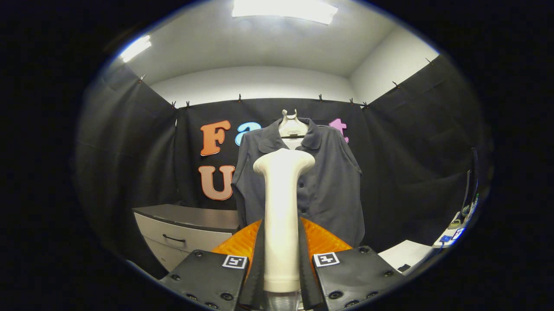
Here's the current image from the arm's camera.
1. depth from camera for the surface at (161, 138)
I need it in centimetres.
86.0
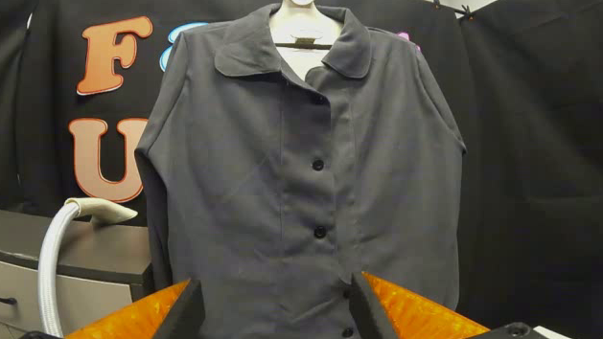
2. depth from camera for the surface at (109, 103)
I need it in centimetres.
90.9
